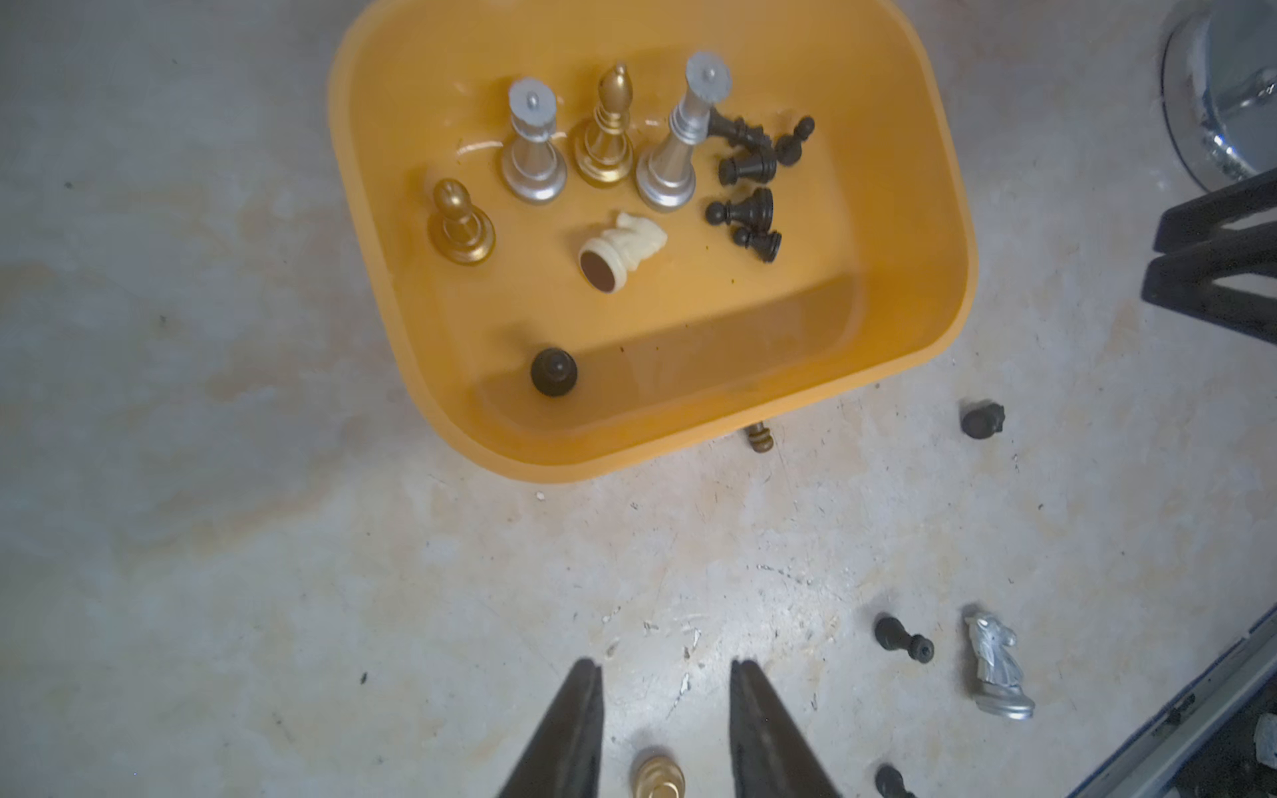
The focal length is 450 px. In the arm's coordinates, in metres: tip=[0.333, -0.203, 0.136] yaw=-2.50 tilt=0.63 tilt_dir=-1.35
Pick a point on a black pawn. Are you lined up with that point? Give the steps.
Black pawn: pixel (791, 142)
Spot straight below the gripper: (577, 557)
Gap right in the picture ≈ 0.111 m
Gap up in the picture ≈ 0.203 m
Picture right, in the arm's axes = (cos(yaw), sin(yaw)) = (cos(-2.50), sin(-2.50)) = (-0.801, -0.598)
Picture up, in the arm's axes = (-sin(yaw), cos(yaw)) = (0.598, -0.801)
Move = gap right × picture right + gap up × picture up = 0.111 × (-0.801, -0.598) + 0.203 × (0.598, -0.801) = (0.032, -0.229) m
Goal = tip + move = (0.333, -0.203) + (0.032, -0.229) = (0.365, -0.432) m
Distance to move = √(0.032² + (-0.229)²) = 0.231 m
Lined up (within 0.02 m)? 0.231 ≥ 0.02, so no
